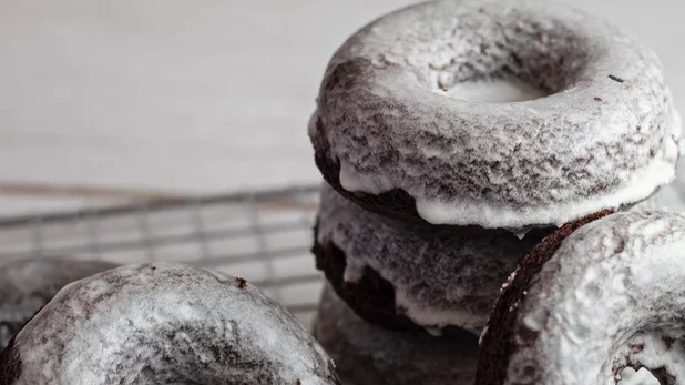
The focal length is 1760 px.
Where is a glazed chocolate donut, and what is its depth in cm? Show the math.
Location: (413, 267)
Edge pixels: (314, 247), (500, 285)
Size in pixels = √((500 − 314)² + (285 − 247)²) = 190 px
Physical size ≈ 4.3 cm
Distance = focal length × physical size / size in pixels = 1760 × 4.3 / 190 = 39.8 cm
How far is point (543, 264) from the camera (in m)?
0.353
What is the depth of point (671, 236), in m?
0.357
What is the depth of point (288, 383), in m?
0.370
